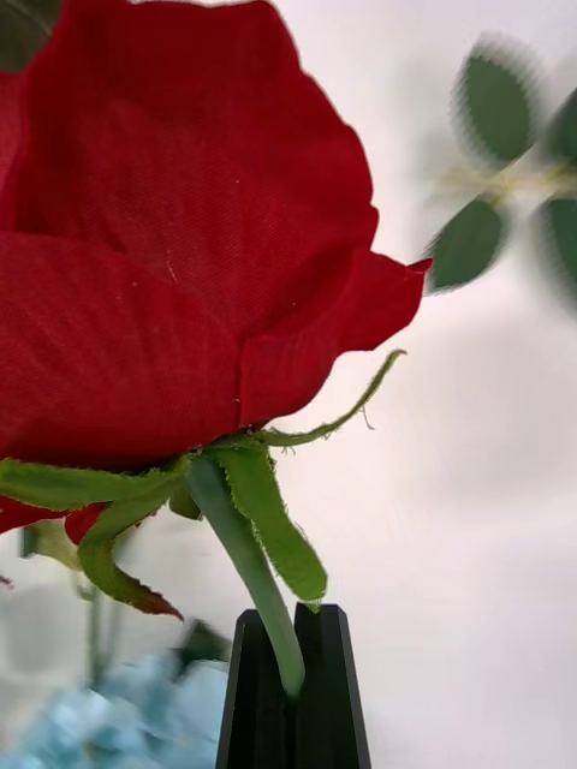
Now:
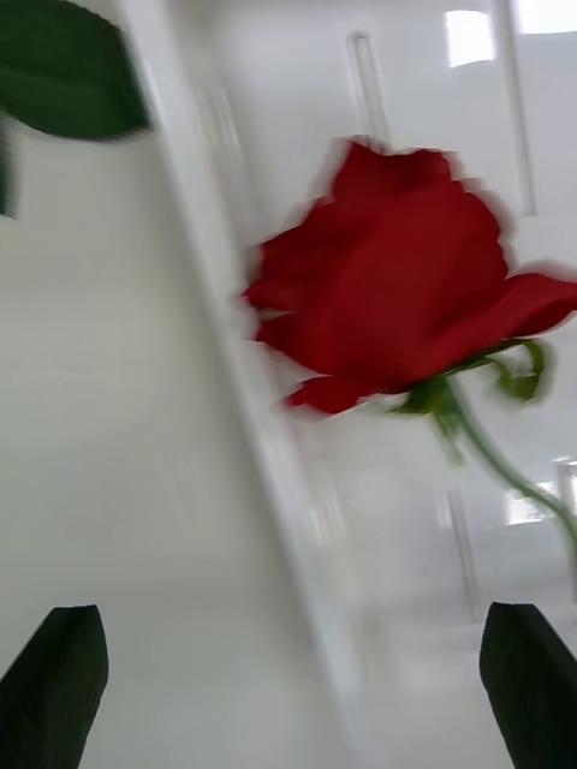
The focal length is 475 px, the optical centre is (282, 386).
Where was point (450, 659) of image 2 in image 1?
out of view
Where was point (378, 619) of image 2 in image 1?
out of view
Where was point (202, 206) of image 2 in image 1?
out of view
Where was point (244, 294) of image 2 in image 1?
out of view
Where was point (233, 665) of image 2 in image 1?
out of view
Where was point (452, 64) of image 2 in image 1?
out of view
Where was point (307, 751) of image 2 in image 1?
out of view
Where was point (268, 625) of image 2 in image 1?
out of view
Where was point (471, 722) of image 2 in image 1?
out of view
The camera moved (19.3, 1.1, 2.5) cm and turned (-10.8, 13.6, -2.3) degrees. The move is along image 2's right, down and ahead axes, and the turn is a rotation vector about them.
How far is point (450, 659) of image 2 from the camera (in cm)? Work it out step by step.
Same point in image 1: out of view, so can't triangulate
Estimated depth ≈ 24.3 cm
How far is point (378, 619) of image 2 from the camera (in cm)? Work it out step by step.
Same point in image 1: out of view, so can't triangulate
Estimated depth ≈ 23.9 cm
